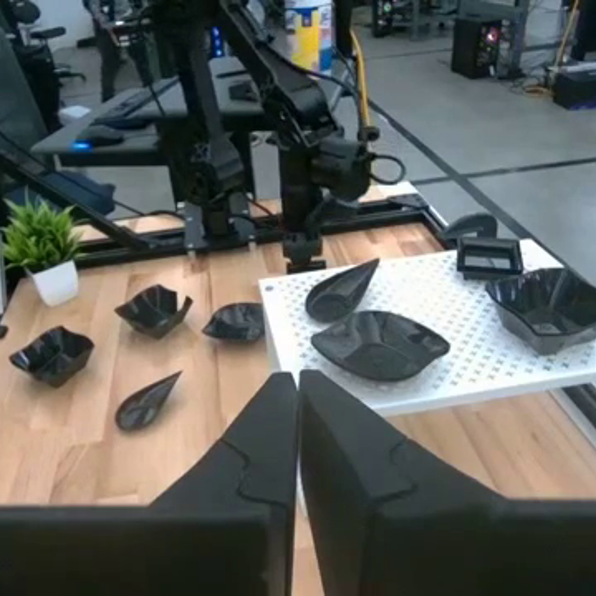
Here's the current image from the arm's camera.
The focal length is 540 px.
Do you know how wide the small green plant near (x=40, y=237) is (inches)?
Roughly 4.0 inches.
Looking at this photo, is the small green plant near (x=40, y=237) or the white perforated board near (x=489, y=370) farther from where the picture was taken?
The small green plant is further.
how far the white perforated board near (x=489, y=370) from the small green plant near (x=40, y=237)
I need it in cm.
Roughly 62.6 centimeters in a straight line.
